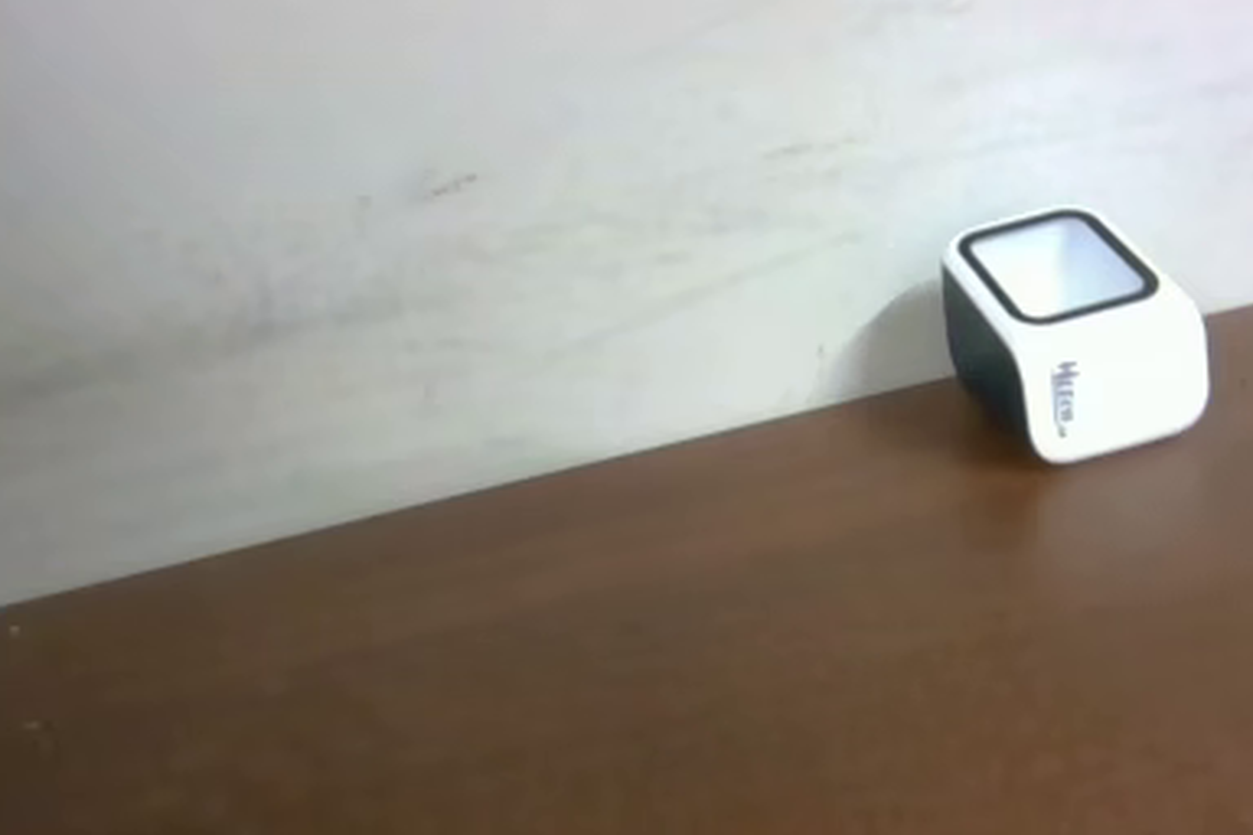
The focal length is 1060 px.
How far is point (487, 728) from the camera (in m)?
0.43
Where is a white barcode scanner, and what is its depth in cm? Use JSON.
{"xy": [1071, 324], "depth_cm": 48.8}
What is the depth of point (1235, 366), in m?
0.56
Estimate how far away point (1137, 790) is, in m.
0.33
